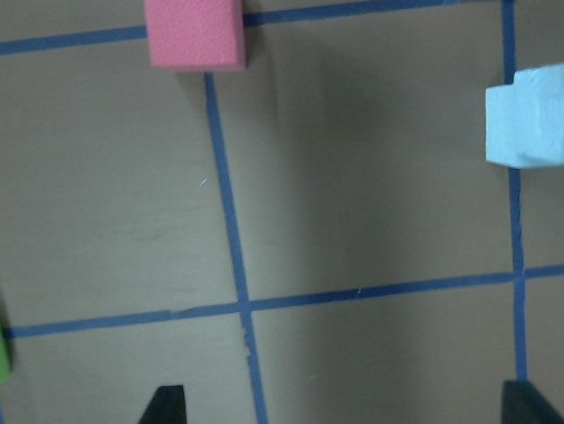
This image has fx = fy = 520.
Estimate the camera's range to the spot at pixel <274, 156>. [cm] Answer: 42.9
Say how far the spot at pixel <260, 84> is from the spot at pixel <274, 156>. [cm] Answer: 5.9
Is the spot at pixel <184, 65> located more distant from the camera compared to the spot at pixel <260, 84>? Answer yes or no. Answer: No.
